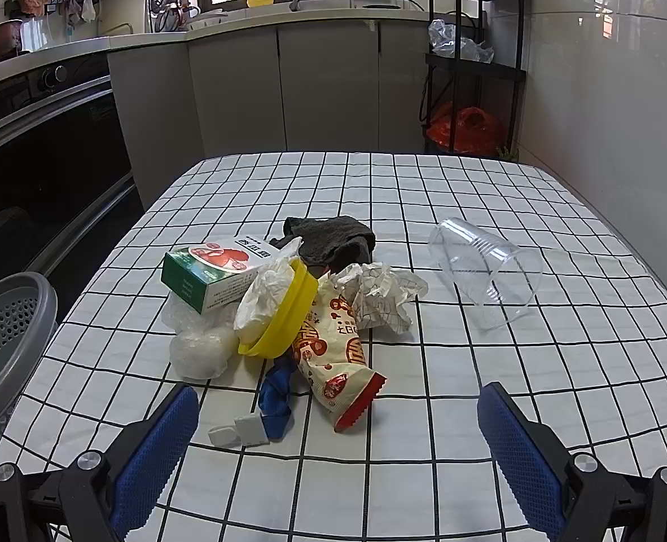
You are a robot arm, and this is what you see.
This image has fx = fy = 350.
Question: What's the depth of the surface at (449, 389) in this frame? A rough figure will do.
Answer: I'd estimate 218 mm.

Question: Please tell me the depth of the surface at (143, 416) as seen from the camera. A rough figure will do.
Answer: The surface at (143, 416) sits about 205 mm away.

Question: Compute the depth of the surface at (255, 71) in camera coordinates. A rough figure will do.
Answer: That's 1116 mm.

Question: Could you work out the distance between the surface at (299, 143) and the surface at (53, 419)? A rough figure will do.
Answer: That's roughly 1254 mm.

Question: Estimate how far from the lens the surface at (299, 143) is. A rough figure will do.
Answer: 1284 mm.

